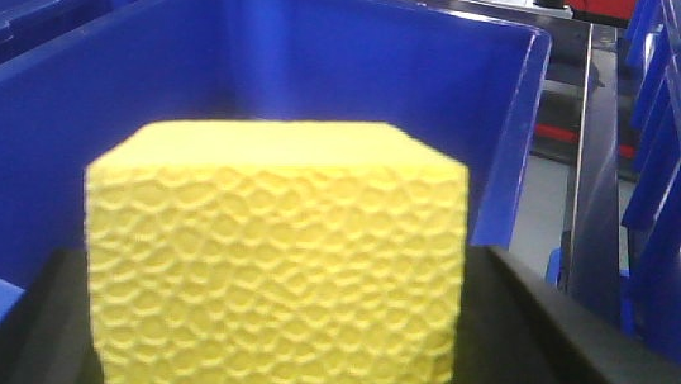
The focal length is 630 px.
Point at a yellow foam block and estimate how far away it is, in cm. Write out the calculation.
Pixel: (277, 260)
Endpoints: (90, 283), (460, 283)
Size in the image = 460 − 90 = 370 px
Real size ≈ 5.0 cm
Distance from the camera = focal length × real size / size in the image = 630 × 5.0 / 370 = 8.5 cm
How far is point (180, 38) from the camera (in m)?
0.64
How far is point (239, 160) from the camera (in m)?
0.08
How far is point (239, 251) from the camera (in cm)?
8.5
